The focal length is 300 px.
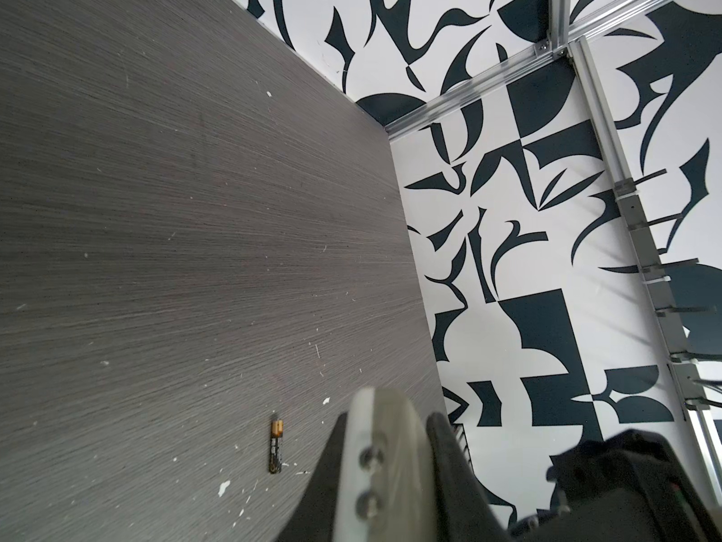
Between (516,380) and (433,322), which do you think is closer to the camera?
(516,380)

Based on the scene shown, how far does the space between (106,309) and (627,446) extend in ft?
1.016

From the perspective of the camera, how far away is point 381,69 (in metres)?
0.613

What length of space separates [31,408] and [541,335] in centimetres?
72.7

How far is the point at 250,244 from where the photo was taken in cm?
34.2

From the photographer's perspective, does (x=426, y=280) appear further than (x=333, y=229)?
Yes

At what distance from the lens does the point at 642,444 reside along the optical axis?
0.370 ft

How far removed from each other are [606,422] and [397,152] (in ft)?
2.432

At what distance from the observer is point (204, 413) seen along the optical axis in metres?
0.270

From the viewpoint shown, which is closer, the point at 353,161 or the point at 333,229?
the point at 333,229

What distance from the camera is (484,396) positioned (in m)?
0.698

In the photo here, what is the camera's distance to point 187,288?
27.9 centimetres

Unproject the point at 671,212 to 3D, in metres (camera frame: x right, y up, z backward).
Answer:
(0.580, 0.101, -0.508)

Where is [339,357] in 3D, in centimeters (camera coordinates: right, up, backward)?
(-2.7, -10.9, -42.3)

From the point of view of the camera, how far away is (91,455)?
212 millimetres

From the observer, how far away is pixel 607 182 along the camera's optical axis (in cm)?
56.1

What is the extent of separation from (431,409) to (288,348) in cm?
39.3

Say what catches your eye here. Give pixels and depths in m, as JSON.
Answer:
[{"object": "loose battery", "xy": [276, 446], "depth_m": 0.313}]
